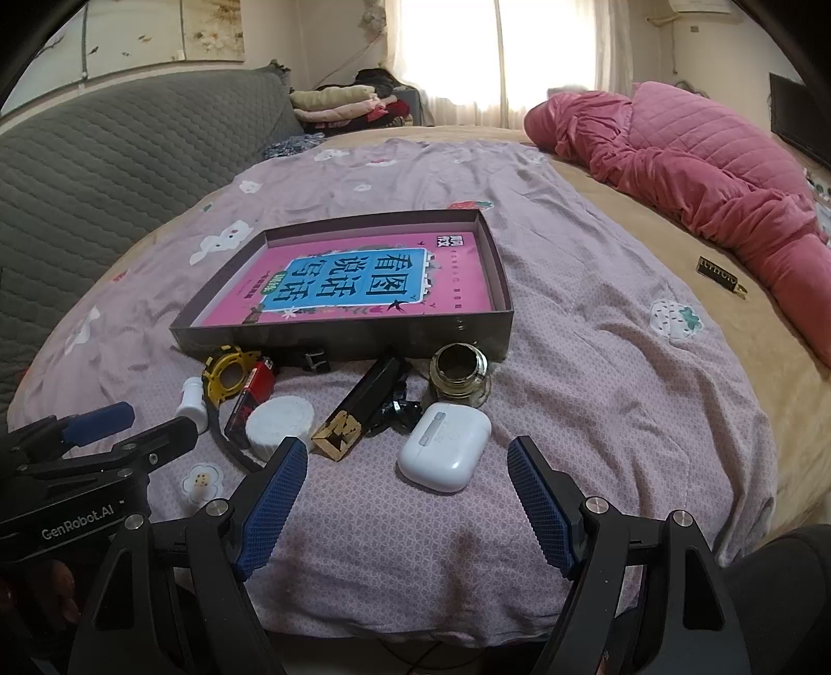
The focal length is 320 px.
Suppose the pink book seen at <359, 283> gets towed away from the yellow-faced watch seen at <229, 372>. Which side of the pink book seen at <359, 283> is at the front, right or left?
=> Right
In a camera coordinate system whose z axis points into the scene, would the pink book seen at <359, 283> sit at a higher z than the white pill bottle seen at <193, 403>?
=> Yes
